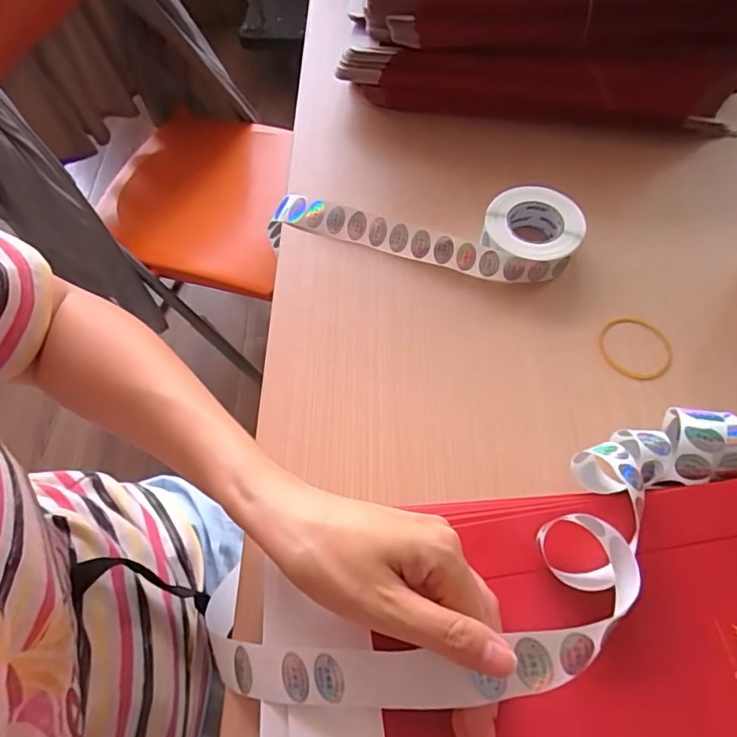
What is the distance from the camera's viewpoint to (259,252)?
841 mm

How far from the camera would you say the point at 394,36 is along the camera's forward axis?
429mm

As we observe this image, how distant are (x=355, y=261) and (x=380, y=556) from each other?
27.5cm

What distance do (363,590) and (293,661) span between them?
0.243 feet

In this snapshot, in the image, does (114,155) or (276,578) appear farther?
(114,155)

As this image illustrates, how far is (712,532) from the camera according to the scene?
0.27 m

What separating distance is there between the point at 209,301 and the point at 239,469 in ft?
3.56

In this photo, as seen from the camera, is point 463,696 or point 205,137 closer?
point 463,696

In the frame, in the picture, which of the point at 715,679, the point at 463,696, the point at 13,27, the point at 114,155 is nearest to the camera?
the point at 463,696

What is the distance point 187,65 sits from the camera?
88.2 cm

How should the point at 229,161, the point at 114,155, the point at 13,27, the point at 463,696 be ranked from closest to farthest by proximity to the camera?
the point at 463,696 < the point at 13,27 < the point at 229,161 < the point at 114,155

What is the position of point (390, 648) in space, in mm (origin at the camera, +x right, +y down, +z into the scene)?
(10, 123, 224)

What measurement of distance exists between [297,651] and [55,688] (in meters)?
0.14

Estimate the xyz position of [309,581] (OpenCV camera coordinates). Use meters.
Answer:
(-0.025, 0.090, 0.216)

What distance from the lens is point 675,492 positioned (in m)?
0.28

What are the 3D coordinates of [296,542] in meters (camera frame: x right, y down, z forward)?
(-0.031, 0.075, 0.218)

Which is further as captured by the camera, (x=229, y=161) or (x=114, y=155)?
(x=114, y=155)

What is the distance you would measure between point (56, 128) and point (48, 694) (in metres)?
0.85

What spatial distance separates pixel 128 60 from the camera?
0.87m

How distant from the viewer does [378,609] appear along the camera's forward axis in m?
0.21

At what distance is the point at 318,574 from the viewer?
0.21 m

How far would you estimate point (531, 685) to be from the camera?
0.701 feet
